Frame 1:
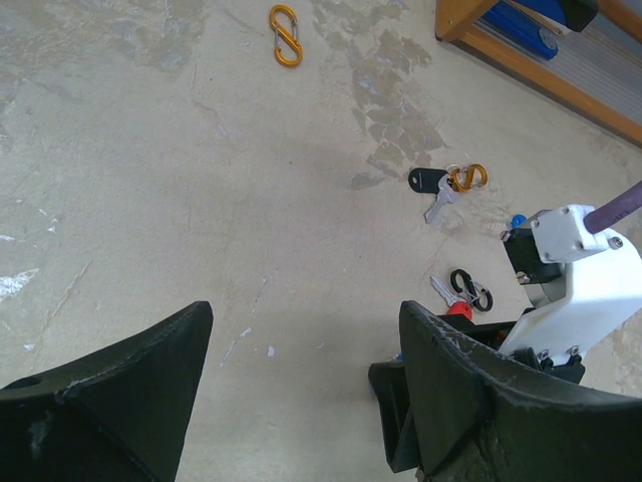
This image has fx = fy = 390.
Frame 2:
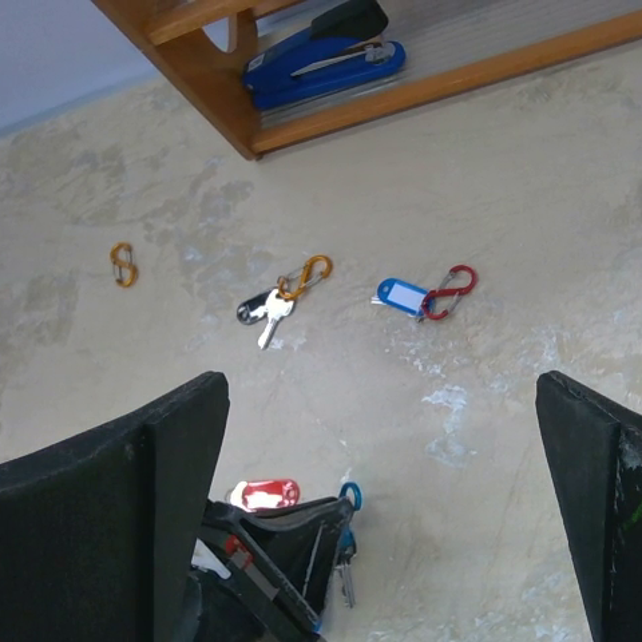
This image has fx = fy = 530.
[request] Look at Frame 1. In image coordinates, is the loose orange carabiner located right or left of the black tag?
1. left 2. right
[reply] 1.
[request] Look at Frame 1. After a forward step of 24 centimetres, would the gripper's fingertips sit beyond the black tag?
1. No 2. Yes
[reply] 2.
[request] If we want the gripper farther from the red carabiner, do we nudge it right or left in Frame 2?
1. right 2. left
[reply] 2.
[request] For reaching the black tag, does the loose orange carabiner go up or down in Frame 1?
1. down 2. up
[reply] 1.
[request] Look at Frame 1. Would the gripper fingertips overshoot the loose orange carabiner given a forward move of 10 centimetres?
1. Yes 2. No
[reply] 2.
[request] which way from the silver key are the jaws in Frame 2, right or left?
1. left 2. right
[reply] 2.
